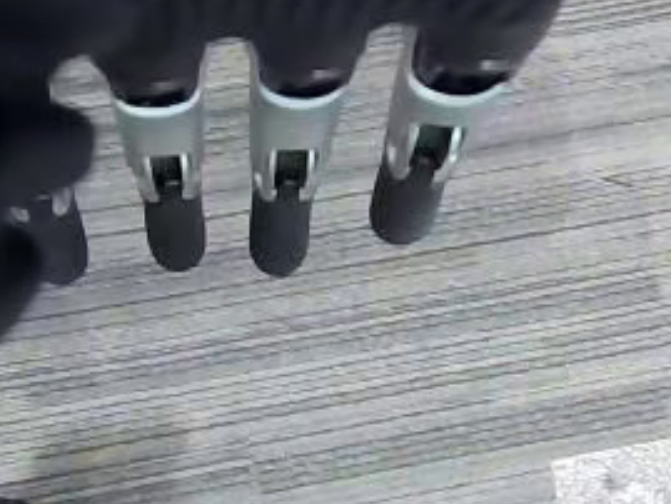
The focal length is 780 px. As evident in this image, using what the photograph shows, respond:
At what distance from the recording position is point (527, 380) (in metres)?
0.66

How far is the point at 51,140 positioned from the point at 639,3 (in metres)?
0.81

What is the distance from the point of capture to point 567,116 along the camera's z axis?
2.459ft

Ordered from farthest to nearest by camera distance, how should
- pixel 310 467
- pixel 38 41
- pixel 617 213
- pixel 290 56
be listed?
1. pixel 617 213
2. pixel 310 467
3. pixel 290 56
4. pixel 38 41

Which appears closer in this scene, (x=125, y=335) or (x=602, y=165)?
(x=125, y=335)

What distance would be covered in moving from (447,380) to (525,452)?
7.9cm

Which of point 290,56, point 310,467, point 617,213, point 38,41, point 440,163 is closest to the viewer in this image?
point 38,41

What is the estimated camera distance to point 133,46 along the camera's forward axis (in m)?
0.09

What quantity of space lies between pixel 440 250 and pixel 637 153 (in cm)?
19.3

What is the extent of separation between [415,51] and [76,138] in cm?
5.6

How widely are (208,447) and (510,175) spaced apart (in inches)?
13.46

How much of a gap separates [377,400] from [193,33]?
1.820 feet

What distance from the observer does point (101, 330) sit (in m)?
0.60

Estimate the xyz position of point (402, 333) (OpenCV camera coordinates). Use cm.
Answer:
(5.2, 6.6, 65.0)

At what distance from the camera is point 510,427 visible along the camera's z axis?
64.1 centimetres

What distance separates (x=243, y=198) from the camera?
0.66 metres

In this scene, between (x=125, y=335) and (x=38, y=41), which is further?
(x=125, y=335)

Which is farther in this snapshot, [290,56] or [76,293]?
[76,293]

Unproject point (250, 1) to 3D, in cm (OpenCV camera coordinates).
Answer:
(-0.9, -2.5, 8.5)

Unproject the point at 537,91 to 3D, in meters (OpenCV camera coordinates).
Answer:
(0.165, -0.133, 0.753)

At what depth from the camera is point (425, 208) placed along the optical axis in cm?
17.1

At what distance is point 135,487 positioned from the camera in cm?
56.0

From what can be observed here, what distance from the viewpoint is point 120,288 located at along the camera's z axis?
0.61m
